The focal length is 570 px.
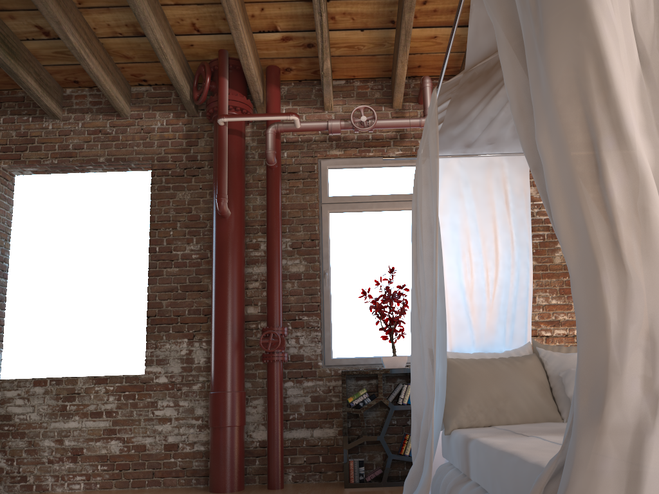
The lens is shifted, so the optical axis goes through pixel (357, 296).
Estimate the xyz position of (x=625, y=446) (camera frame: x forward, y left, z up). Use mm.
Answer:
(1017, -482, -269)

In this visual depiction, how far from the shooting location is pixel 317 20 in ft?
12.5

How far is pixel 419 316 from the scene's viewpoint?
3.12 meters

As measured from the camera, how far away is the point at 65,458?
174 inches

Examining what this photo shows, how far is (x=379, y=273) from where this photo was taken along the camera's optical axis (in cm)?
477

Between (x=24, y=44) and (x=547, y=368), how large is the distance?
4.47 m

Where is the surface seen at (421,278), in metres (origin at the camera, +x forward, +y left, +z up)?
(3.09, -0.35, 0.10)

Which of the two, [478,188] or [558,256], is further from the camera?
[558,256]

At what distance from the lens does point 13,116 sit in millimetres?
4907

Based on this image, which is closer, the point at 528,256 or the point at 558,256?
the point at 528,256

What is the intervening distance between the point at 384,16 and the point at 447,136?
147cm

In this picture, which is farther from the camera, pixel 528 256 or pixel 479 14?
pixel 528 256

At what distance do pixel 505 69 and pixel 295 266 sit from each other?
3234 millimetres

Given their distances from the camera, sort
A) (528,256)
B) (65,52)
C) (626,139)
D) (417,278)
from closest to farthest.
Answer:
(626,139)
(417,278)
(528,256)
(65,52)

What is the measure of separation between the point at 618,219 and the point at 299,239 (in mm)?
3768

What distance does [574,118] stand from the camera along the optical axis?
118cm

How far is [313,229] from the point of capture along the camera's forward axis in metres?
4.73

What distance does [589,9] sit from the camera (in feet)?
3.72

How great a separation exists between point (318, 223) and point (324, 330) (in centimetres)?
90

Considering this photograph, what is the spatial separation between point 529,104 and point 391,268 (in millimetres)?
3017

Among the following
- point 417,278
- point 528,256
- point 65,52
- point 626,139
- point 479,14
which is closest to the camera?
point 626,139

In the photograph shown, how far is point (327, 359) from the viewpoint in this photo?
4.62 m

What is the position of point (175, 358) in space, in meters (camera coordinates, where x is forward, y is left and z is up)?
(4.55, 1.46, -0.50)
